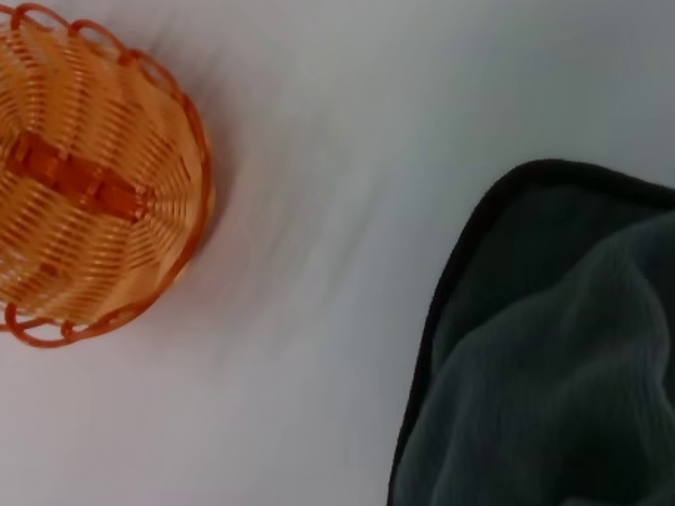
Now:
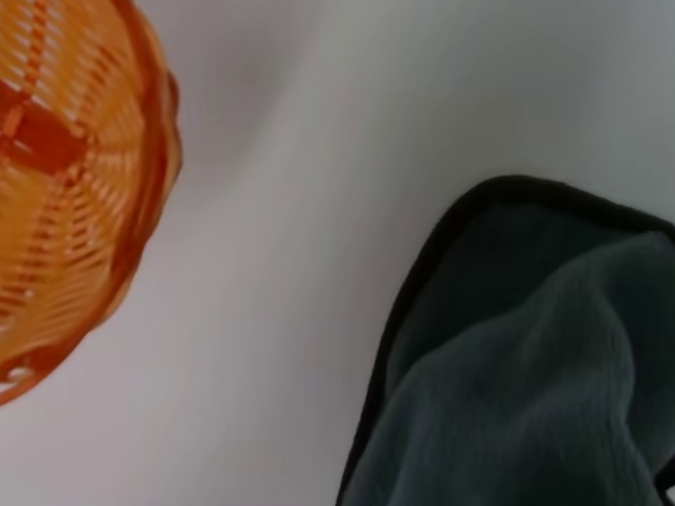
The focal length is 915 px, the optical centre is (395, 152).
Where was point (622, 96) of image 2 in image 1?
[650, 79]
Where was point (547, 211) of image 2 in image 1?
[581, 192]
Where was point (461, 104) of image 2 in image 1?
[494, 92]
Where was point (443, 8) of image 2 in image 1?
[473, 1]
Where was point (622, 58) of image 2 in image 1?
[648, 42]
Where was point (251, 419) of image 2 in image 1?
[306, 400]
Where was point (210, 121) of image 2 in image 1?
[255, 119]
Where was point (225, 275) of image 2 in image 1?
[275, 264]
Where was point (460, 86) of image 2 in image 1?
[492, 75]
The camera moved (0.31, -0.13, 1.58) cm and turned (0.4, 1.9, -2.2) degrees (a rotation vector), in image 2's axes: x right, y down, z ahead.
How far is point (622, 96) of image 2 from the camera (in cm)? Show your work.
Match in image 1: (650, 79)
Lens distortion: small
Corrected for the turn = (650, 79) rotated by (-0.4, -1.9, 2.2) degrees = (620, 95)
Disparity in x = 620 - 622 = -2 px, too small to triangulate
Depth ≈ 33.6 cm
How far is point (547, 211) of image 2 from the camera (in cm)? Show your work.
Match in image 1: (581, 192)
Lens distortion: small
Corrected for the turn = (581, 192) rotated by (-0.4, -1.9, 2.2) degrees = (548, 205)
Disparity in y = 205 - 211 = -6 px, too small to triangulate
Depth ≈ 32.9 cm
